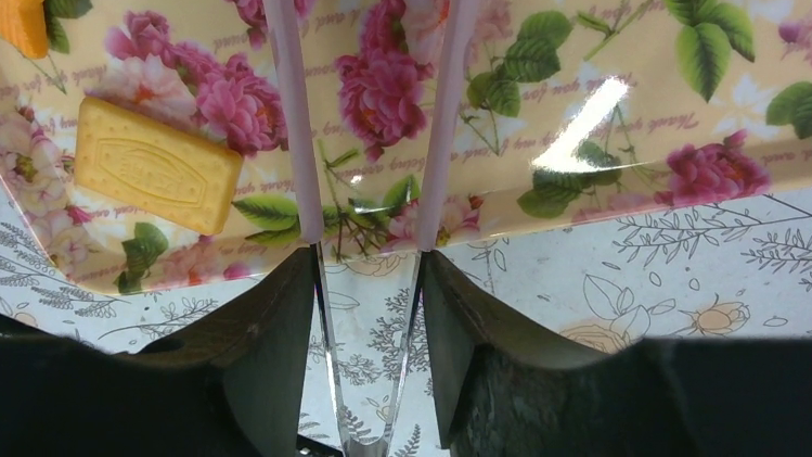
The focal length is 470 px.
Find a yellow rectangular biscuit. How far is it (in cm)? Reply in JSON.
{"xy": [147, 164], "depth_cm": 16.3}
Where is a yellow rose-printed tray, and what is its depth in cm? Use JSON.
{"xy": [645, 99], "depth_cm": 15.0}
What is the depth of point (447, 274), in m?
0.114
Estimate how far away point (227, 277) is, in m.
0.174
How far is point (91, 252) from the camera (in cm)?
18.7
